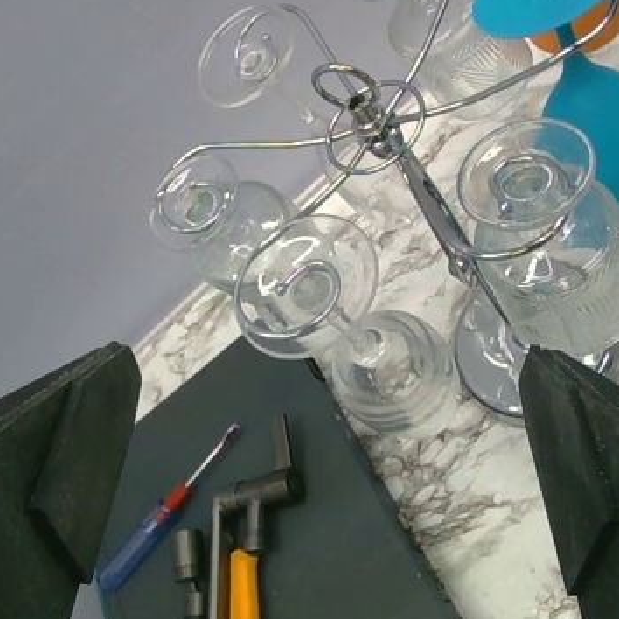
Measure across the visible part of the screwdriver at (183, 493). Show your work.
Real size: about 19.5 cm
Endpoints: (102, 589), (239, 428)
Size in pixels = sqrt((239 - 102)^2 + (589 - 428)^2) = 211 px
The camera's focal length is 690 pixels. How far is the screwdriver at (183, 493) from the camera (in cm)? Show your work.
Distance = focal length * real size / size in pixels = 690 * 19.5 / 211 = 63.8 cm
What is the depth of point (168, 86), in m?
0.671
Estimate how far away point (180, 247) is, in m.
0.363
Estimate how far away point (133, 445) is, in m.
0.710
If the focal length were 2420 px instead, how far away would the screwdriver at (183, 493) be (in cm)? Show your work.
Distance = focal length * real size / size in pixels = 2420 * 19.5 / 211 = 223.6 cm
